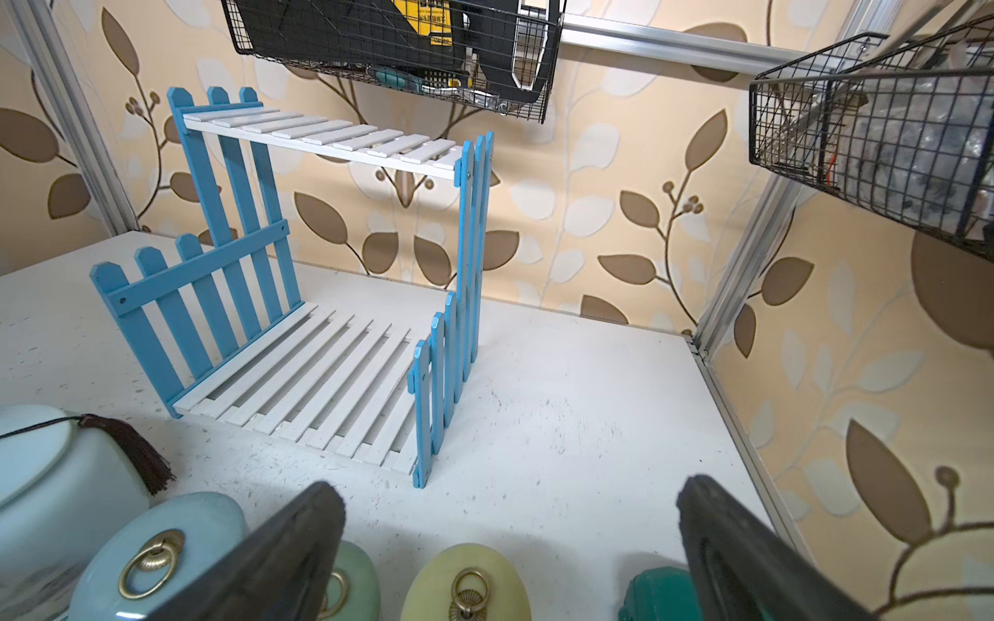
Question: how much further does the gripper need to advance to be level with the tassel at (x=146, y=460)
Round it.
Answer: 15 cm.

Question: Which way to the tassel at (x=146, y=460) from the tool tip, left or right?
Answer: Left.

